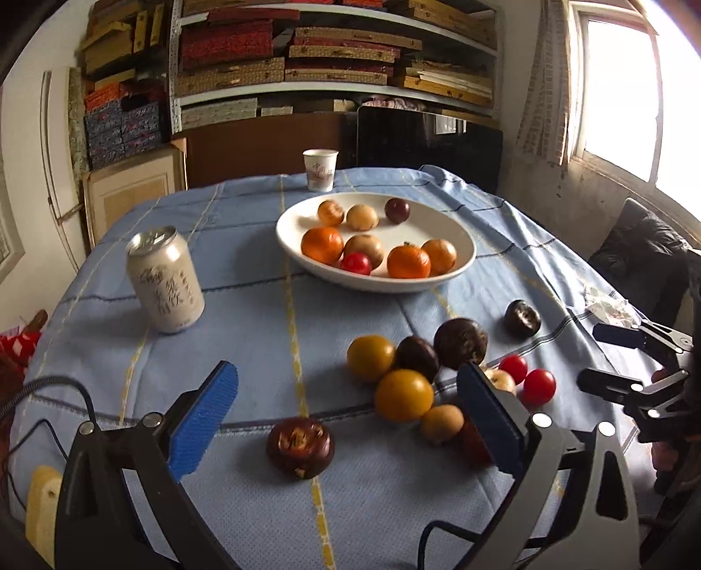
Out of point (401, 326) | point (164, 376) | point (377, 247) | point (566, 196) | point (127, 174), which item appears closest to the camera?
point (164, 376)

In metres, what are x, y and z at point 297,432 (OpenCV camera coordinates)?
(-0.030, 0.086, 0.144)

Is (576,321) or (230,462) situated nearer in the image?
(230,462)

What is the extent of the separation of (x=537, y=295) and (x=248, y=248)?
1.275 ft

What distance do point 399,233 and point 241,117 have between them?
1184mm

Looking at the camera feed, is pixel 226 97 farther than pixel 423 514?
Yes

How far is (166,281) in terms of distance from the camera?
0.189 metres

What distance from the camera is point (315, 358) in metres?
0.214

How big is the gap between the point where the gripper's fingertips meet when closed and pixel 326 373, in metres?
0.080

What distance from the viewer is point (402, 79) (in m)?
1.078

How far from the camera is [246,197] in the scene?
515 millimetres

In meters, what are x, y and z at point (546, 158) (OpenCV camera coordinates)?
(1.103, -0.720, 1.047)

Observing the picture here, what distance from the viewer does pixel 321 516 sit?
0.114m

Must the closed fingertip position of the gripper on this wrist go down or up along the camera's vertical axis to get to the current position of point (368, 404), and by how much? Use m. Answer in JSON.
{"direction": "down", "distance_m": 0.048}

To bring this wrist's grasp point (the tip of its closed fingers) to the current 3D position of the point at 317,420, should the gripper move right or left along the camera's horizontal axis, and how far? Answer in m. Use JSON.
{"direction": "left", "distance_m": 0.020}

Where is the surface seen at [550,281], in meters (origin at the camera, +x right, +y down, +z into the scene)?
(0.304, -0.012, 0.318)

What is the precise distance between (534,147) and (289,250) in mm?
1623

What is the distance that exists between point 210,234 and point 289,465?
363 millimetres

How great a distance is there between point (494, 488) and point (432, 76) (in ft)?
5.408

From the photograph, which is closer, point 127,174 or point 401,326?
point 401,326

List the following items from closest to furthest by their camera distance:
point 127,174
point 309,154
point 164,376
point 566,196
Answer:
point 164,376 < point 309,154 < point 127,174 < point 566,196

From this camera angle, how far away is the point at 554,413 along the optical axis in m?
0.159

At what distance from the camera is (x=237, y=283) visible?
0.286 m

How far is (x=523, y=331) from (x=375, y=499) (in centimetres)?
20.9

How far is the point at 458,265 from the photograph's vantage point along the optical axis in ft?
0.970

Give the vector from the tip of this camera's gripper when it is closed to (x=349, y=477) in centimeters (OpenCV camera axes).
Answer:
(0.2, 8.1, 0.7)

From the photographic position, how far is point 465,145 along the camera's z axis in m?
1.296
